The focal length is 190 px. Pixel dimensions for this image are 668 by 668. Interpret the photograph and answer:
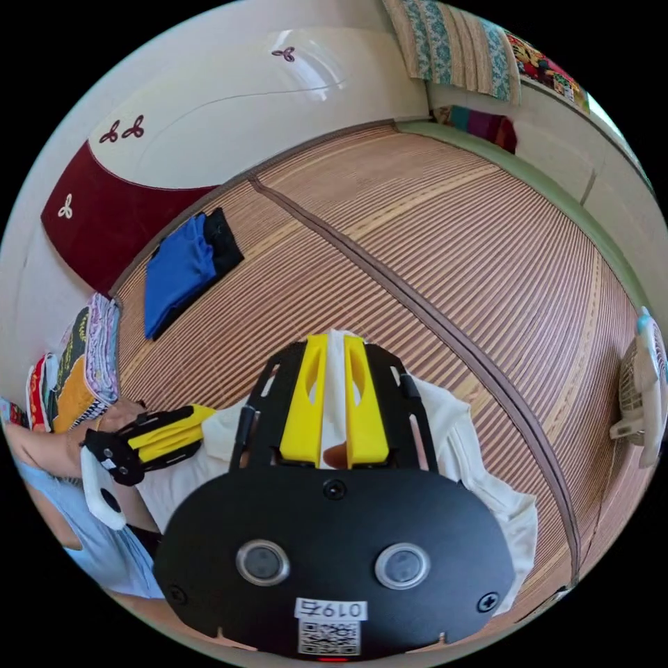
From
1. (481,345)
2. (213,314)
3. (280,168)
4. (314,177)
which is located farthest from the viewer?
(280,168)

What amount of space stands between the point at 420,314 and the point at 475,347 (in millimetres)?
92

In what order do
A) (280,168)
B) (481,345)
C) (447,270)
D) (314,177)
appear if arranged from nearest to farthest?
(481,345) → (447,270) → (314,177) → (280,168)

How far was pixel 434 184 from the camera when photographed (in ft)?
1.26

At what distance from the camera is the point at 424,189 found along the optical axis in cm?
37.9

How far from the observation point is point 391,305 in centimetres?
28.4

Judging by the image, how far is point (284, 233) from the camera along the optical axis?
0.41m

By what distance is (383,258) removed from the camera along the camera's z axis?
1.060 feet

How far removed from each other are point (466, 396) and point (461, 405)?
3.0 cm

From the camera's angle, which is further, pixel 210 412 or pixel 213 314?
pixel 213 314

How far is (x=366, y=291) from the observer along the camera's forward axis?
30.3 cm

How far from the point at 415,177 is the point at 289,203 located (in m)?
0.36

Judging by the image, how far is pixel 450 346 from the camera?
0.774 ft

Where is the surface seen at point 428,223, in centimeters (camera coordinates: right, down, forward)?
(19.0, -23.8, 33.5)

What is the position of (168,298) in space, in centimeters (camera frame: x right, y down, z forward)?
(-41.4, -9.8, 36.8)

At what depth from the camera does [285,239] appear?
40.1cm

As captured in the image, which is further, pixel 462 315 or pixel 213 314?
pixel 213 314

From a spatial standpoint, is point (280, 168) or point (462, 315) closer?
point (462, 315)

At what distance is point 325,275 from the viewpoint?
0.33 metres

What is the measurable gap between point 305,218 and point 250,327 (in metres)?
0.29

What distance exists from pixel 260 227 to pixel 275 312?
290mm

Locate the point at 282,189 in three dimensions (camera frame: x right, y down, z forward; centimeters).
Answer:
(-17.1, -47.4, 50.2)

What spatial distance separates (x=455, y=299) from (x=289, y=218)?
42.6 centimetres
